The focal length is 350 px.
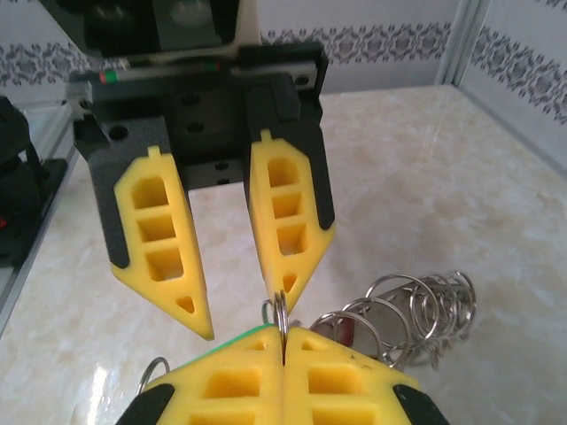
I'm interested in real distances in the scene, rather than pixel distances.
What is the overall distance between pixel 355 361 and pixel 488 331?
0.325 metres

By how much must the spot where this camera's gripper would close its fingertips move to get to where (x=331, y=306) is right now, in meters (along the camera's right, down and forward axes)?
(0.048, 0.056, 0.256)

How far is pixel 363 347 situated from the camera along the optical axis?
317mm

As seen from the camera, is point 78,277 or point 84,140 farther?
point 78,277

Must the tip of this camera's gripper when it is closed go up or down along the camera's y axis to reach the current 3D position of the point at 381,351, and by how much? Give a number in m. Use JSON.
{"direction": "down", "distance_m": 0.083}

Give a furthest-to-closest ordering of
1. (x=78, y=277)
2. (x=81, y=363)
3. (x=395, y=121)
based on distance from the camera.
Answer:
1. (x=395, y=121)
2. (x=78, y=277)
3. (x=81, y=363)

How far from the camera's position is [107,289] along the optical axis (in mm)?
363

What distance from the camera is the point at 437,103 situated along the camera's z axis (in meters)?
0.664

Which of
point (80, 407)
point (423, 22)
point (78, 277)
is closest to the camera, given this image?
point (80, 407)

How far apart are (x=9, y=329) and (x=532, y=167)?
2.250 feet

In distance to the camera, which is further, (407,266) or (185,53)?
(407,266)

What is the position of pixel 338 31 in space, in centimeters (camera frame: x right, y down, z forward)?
(10.7, -35.8, 67.1)

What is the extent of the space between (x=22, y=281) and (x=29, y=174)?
14.0cm

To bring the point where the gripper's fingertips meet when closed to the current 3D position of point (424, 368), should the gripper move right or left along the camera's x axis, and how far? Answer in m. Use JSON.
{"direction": "right", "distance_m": 0.124}

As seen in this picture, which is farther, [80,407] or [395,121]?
[395,121]

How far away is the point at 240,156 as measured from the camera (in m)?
0.159

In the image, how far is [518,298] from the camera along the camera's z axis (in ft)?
1.166

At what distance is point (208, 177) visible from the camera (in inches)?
6.57

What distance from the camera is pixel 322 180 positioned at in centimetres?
12.5

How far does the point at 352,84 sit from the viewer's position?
2.467ft

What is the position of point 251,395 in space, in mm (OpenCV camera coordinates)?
(-7, 37, 72)

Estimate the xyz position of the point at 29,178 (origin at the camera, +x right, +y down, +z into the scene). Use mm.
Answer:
(-316, -47, 428)

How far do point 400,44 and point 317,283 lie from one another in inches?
22.85

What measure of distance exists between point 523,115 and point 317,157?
649 millimetres

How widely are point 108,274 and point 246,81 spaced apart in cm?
32.9

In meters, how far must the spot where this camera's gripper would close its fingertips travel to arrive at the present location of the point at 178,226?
0.052

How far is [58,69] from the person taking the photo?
2.067 ft
